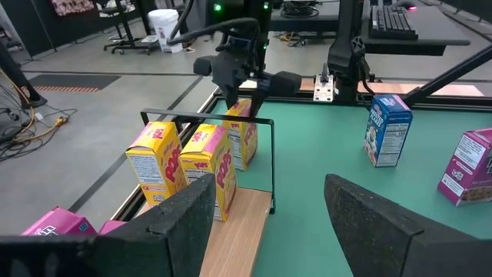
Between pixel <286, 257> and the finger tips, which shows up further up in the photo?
The finger tips
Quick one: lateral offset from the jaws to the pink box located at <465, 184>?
0.32 m right
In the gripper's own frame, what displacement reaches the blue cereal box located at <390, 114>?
0.23 m right; 0.04 m down; 0.31 m forward
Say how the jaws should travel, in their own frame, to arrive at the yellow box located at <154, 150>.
0.13 m left; 0.06 m down; 0.19 m forward
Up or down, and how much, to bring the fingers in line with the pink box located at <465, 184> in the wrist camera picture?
0.13 m down
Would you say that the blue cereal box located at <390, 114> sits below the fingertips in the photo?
No
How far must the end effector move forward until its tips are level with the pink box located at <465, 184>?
Around 0.23 m
